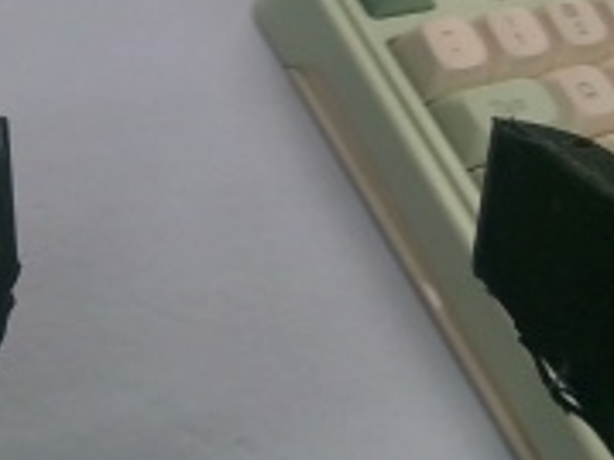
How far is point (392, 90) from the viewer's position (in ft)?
0.587

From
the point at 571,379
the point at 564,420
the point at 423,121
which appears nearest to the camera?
the point at 571,379

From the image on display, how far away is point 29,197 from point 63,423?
55mm

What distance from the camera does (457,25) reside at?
183 millimetres

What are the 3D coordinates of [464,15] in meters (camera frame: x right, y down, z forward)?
(0.040, -0.055, 0.197)

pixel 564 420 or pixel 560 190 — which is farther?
pixel 564 420

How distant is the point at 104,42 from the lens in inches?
7.88

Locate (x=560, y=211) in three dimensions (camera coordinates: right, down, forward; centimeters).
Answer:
(2.9, -0.3, 9.4)

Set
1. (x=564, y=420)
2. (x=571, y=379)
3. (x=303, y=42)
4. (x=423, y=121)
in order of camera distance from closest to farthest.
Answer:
1. (x=571, y=379)
2. (x=564, y=420)
3. (x=423, y=121)
4. (x=303, y=42)

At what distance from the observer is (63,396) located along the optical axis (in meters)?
0.146

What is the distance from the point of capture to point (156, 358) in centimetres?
15.6

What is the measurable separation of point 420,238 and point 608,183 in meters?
0.090

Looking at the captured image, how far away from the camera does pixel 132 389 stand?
0.493 feet

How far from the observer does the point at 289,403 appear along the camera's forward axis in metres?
0.159

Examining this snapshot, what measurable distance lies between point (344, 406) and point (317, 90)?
82 millimetres

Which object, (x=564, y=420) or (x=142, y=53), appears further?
(x=142, y=53)

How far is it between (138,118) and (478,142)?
0.083 metres

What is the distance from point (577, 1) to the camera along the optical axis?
200 mm

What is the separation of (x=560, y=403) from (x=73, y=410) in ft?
0.305

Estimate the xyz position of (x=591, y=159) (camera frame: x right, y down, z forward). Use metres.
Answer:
(0.033, -0.009, 0.094)

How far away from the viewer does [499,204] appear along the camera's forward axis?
0.106 meters

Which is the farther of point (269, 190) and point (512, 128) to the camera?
point (269, 190)

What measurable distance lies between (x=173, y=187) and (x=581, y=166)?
11.0 cm
